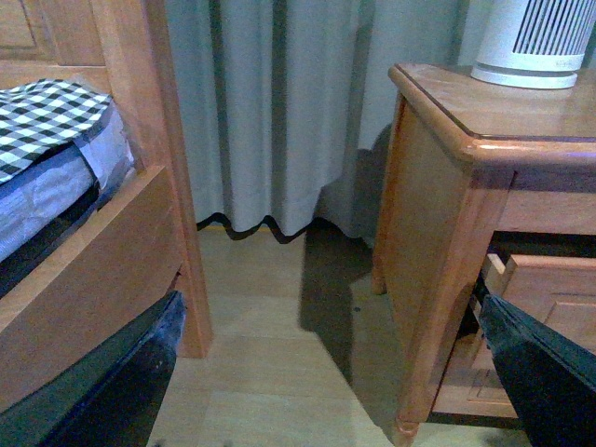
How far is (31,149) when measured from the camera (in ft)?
1.02

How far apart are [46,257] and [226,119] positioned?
64.0 centimetres

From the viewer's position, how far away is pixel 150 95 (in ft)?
1.40

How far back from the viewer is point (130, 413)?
0.08 m

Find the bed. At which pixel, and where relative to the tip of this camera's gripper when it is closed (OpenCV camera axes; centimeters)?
(56, 140), offset (-22.4, -10.1, 22.7)

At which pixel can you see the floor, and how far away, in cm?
(280, 326), 76.9 cm

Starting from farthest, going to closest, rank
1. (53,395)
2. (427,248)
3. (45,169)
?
(427,248), (45,169), (53,395)

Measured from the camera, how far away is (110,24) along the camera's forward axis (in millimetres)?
386

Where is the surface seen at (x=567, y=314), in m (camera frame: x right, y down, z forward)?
(0.287, 0.091, 0.391)

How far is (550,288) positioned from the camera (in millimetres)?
370

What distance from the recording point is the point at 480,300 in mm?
385

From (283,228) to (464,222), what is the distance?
2.290 ft

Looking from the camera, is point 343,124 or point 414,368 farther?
point 343,124

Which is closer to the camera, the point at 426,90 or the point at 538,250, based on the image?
the point at 538,250

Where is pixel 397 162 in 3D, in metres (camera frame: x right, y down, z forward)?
(0.171, -0.114, 0.639)

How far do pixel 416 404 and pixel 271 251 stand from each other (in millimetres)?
582

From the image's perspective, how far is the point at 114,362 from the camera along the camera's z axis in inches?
2.82

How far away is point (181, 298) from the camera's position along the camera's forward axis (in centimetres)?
10.1

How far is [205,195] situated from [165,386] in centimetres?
94.1
